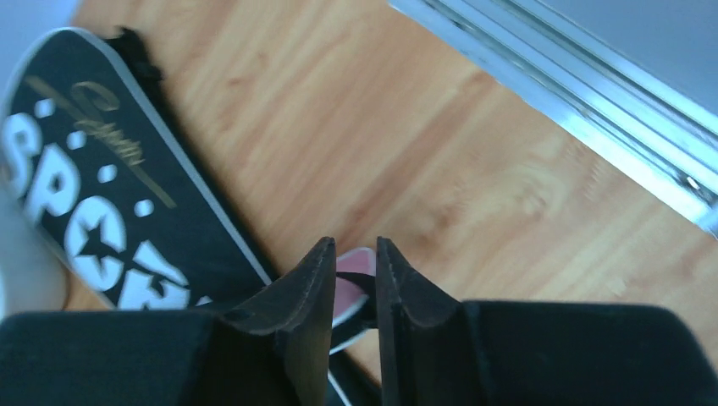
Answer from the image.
Prompt: Report the depth value at the spot at pixel column 344, row 372.
Response: Approx. 0.294 meters.

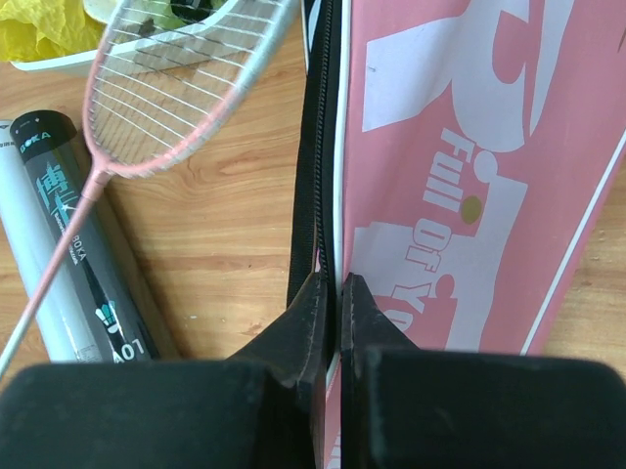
Prompt: Report the depth value at the spot at pixel column 1, row 290.
Response: Approx. 0.600 meters.

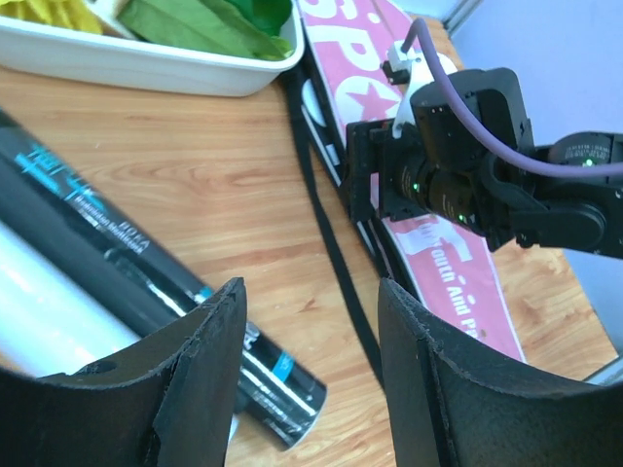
Prompt: Report the depth value at the spot at pixel column 53, row 363.
Response: Approx. 0.275 meters.

